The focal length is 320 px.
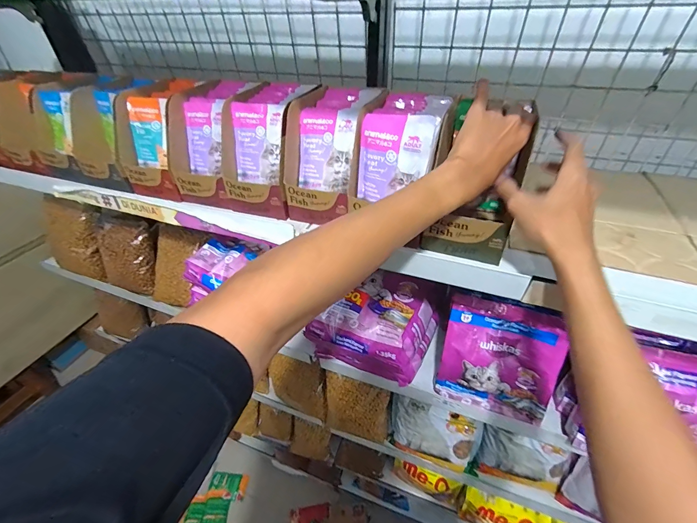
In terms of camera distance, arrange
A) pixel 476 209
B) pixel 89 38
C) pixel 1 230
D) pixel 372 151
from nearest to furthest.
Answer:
1. pixel 372 151
2. pixel 476 209
3. pixel 89 38
4. pixel 1 230

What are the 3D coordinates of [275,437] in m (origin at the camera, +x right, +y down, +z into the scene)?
(-0.231, 0.558, 1.029)

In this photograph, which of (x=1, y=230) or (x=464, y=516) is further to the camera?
(x=1, y=230)

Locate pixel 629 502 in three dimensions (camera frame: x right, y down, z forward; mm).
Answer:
(180, 154, 207)

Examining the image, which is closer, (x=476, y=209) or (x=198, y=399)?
(x=198, y=399)

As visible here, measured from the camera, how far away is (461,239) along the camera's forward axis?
0.402 meters

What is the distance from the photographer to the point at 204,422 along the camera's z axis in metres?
0.173

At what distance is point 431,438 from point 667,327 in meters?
0.519

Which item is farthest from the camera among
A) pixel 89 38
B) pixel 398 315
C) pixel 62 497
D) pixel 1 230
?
pixel 1 230

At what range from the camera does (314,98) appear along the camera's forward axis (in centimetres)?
49.3

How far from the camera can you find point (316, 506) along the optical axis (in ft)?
3.738

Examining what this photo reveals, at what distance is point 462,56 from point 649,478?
2.083 ft

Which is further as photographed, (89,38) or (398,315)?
(89,38)

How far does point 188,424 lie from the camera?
0.547ft

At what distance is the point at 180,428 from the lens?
16.4 centimetres

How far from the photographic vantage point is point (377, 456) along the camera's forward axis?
0.951m

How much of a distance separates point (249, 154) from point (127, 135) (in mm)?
219

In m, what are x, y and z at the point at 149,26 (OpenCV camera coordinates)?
(-0.509, -0.602, 0.830)

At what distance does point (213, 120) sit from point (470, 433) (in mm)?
773

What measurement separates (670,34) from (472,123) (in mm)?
507

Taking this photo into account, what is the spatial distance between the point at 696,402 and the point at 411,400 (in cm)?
44.8

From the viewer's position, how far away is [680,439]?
21.0cm

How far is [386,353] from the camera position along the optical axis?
53.4cm
